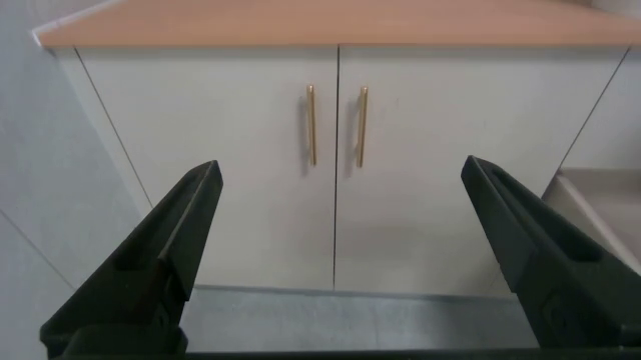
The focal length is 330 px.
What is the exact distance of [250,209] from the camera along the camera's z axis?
0.68 m

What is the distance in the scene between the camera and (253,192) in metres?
0.65

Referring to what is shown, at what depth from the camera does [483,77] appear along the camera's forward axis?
476mm

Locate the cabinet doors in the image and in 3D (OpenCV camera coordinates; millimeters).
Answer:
[230,171], at (-169, -28, 618)

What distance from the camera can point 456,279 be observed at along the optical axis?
81.5cm

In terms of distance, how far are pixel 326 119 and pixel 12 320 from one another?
1.795 feet

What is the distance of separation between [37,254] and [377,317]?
0.80 m

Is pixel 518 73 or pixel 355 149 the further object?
pixel 355 149

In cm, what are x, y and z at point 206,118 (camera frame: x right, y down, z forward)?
(-19.0, -11.5, 54.6)

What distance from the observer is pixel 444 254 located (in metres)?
0.75

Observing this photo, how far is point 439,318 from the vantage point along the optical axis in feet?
3.01

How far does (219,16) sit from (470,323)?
3.203 feet

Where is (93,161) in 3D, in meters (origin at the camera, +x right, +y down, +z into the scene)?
(-0.410, -0.045, 0.578)

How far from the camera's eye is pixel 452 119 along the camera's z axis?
524 millimetres

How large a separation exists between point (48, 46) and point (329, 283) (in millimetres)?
746

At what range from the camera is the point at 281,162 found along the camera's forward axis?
1.965 feet

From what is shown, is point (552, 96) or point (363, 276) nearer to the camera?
point (552, 96)
